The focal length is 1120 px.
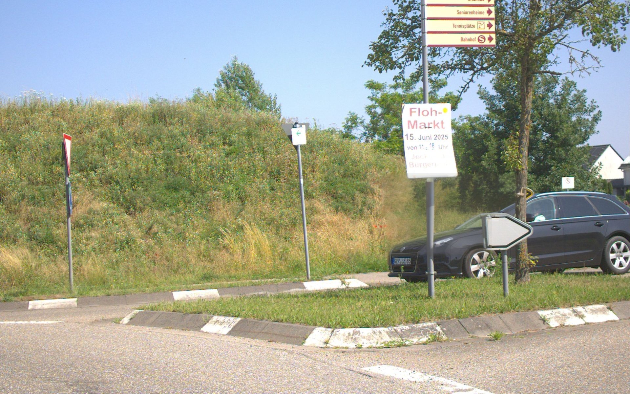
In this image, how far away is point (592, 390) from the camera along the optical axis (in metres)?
8.06

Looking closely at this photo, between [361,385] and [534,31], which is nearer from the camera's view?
[361,385]

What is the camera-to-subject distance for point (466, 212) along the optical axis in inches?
497

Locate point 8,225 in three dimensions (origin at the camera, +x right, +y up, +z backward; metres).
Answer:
(-7.11, -0.75, -26.24)

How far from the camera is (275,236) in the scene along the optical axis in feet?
87.2

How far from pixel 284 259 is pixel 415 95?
88.6ft

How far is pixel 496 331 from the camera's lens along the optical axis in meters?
10.8

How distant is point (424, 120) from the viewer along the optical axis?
52.5 meters

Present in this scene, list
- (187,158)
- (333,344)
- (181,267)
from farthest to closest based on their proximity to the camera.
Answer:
(187,158), (181,267), (333,344)

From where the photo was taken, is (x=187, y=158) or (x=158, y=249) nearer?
(x=158, y=249)

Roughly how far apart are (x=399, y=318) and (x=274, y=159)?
63.1ft

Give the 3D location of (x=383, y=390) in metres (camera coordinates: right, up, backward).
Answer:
(0.51, -1.42, -8.15)

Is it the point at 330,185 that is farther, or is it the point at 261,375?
the point at 330,185

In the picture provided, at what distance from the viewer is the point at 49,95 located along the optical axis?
3140 centimetres

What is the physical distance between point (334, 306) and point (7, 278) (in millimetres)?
12776

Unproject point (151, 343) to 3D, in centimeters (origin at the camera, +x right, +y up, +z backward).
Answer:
(-157, -146, -1092)

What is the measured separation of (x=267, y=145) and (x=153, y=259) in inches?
259

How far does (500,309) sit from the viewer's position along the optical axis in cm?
1192

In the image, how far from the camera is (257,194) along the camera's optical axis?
2822cm

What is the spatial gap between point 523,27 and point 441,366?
5522 mm

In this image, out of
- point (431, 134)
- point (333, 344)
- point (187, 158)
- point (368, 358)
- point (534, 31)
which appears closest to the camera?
point (368, 358)

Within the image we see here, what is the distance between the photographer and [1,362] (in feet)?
31.8

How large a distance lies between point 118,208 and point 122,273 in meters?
3.22
